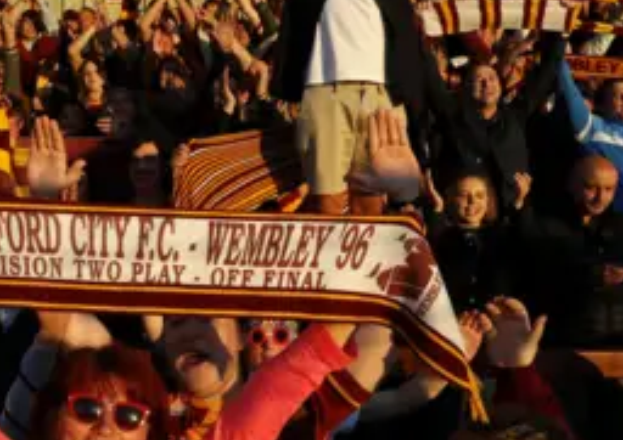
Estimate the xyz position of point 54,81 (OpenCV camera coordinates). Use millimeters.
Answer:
(-2767, -1515, 9141)

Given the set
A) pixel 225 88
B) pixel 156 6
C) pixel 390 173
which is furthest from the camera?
pixel 156 6

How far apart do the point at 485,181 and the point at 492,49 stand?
13.4 feet

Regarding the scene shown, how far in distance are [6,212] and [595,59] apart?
6.14 m

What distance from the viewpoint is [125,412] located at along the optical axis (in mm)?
1975

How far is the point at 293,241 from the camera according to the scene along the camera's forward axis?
2.44m

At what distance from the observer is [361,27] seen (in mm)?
5190

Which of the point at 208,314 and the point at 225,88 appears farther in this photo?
the point at 225,88

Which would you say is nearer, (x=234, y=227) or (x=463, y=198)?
(x=234, y=227)

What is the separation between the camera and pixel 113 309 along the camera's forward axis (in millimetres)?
2305

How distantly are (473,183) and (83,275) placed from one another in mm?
2812

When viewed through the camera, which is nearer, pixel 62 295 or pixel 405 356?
pixel 62 295

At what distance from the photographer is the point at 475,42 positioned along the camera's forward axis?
8980mm

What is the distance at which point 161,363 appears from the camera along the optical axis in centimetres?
296

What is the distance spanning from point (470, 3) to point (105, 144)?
3.93 meters

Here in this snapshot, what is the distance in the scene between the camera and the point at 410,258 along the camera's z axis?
250cm

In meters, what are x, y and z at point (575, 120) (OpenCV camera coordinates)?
(1.60, -0.61, 5.96)

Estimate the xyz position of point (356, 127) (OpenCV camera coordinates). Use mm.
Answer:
(234, -525, 5169)

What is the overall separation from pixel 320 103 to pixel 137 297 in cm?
300

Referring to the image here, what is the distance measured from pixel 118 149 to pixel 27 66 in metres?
3.42

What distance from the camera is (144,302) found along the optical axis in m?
2.34

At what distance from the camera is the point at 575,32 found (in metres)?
9.51

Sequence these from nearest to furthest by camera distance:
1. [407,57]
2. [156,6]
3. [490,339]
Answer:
[490,339] < [407,57] < [156,6]
